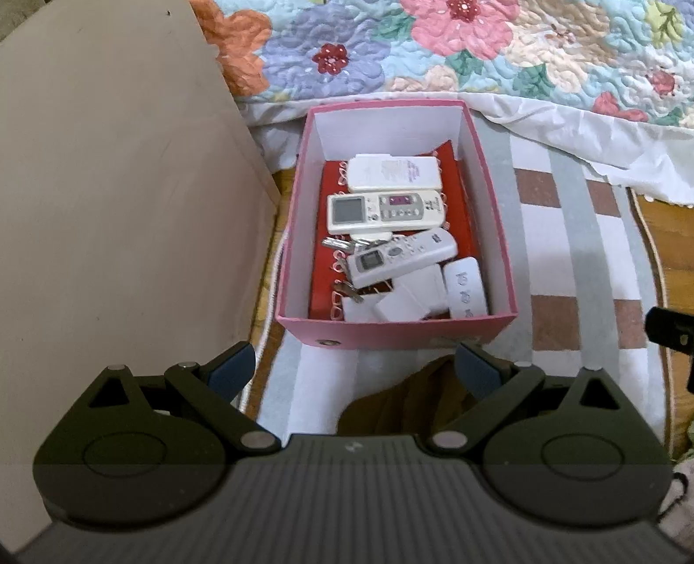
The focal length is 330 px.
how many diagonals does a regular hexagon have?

A regular hexagon has nine diagonals.

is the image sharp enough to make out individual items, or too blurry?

Sharp enough, slightly grainy

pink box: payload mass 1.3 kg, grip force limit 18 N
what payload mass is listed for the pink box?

1.3 kg

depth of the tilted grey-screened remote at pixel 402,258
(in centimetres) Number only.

34.9

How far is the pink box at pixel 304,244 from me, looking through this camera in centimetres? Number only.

36.0

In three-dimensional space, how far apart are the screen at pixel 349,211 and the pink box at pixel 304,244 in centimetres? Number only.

7.3

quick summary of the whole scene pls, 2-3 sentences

A pink-rimmed open box sits on a striped rug and holds remotes, keys and several white plastic items on a red lining. A floral quilt hangs behind it and a plain beige panel stands on the left. Two dark gripper fingers come in from the bottom of the view.

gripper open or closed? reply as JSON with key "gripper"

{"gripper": "open"}

